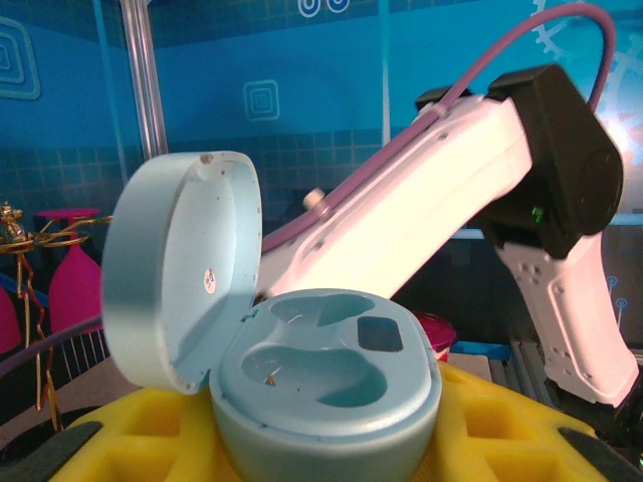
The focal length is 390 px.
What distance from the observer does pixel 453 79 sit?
0.663 metres

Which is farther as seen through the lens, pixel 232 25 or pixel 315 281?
pixel 232 25

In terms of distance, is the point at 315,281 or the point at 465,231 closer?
the point at 315,281

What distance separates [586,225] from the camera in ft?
0.808

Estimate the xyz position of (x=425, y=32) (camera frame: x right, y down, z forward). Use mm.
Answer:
(177, -353, 659)

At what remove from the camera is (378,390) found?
0.066 m

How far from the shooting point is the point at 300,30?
0.718 meters

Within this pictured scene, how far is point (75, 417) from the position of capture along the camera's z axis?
1.796 feet

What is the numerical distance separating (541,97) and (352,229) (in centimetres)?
12.5

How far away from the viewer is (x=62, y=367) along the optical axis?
26.62 inches

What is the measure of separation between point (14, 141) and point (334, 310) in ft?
2.341

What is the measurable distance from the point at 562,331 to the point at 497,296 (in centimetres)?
41.8

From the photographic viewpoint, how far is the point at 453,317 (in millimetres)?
750

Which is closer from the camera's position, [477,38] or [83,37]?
[477,38]

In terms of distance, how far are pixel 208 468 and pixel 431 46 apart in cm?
73.4

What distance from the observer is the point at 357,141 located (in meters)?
0.735

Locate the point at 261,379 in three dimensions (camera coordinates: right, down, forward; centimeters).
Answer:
(-1.1, 2.5, 6.9)

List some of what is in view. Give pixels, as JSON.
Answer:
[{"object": "case", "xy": [332, 402]}]
